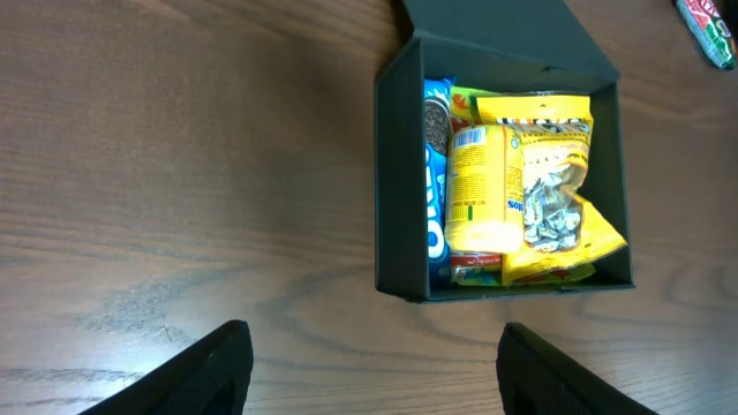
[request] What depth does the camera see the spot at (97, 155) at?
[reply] 25.1 cm
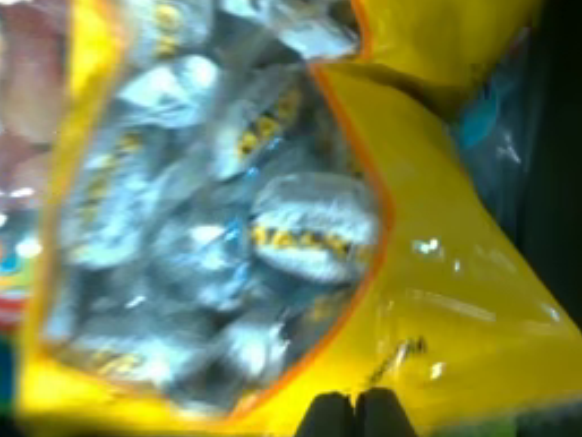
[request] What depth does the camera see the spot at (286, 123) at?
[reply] 11.7 cm
